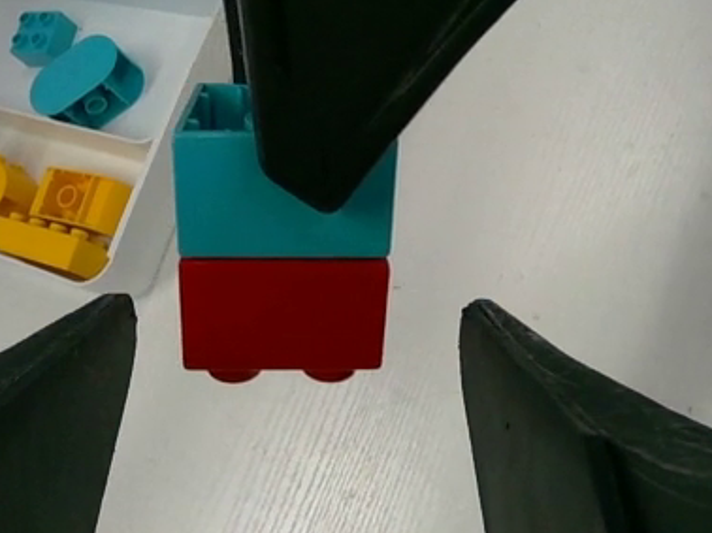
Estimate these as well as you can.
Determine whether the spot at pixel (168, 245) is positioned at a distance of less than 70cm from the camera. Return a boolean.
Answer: true
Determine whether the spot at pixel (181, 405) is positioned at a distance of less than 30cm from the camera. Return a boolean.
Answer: false
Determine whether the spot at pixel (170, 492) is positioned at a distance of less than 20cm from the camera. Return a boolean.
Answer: false
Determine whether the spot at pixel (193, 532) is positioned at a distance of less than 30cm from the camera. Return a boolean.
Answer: false
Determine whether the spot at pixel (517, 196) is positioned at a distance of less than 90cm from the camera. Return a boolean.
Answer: true
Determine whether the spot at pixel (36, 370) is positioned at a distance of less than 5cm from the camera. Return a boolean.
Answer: false
